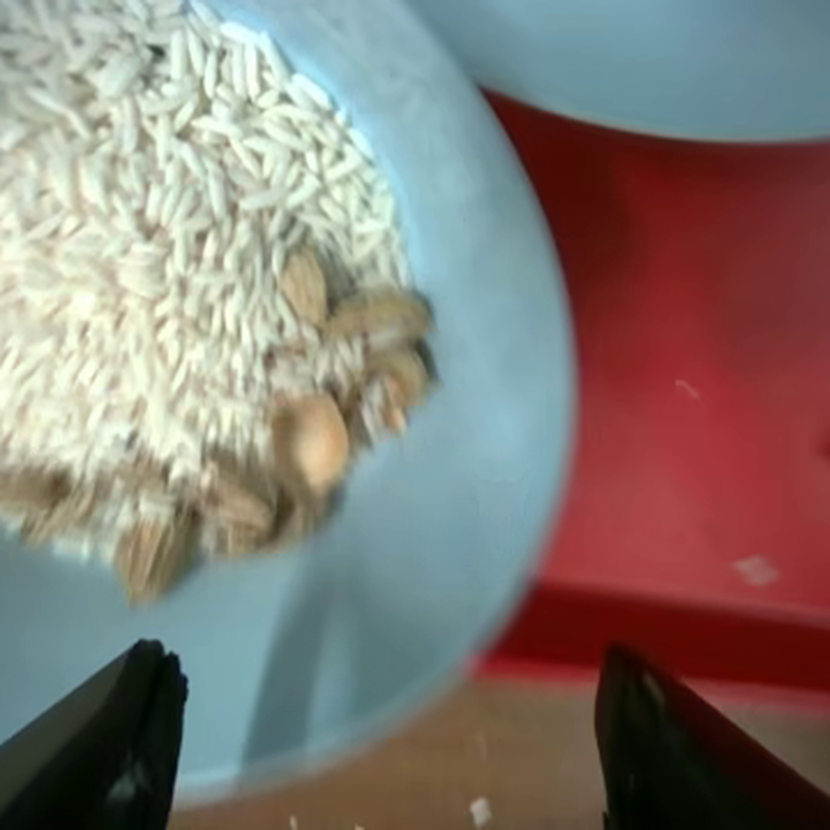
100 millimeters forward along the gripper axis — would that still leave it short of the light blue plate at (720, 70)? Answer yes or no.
No
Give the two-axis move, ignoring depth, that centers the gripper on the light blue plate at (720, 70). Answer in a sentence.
Before approaching the light blue plate at (720, 70), the arm must first move 50 millimeters right and 70 millimeters up.
